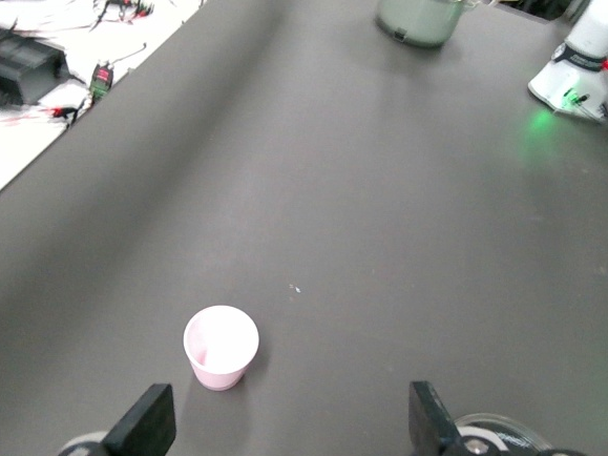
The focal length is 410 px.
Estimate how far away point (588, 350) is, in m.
0.639
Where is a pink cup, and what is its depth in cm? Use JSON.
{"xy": [219, 345], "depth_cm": 48.0}
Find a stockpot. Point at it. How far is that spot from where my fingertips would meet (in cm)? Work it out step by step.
Where the fingertips would meet: at (293, 410), depth ≈ 16.4 cm
Stockpot: at (421, 19), depth ≈ 112.5 cm
Forward = object depth - fingertip depth = 112.5 - 16.4 = 96.1 cm
Right of the fingertips ≈ 29.5 cm
Down from the fingertips ≈ -72.3 cm
Distance = √(forward² + right² + down²) = √(96.1² + 29.5² + (-72.3)²) = 123.8 cm
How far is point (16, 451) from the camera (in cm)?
39.6
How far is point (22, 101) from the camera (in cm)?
66.2
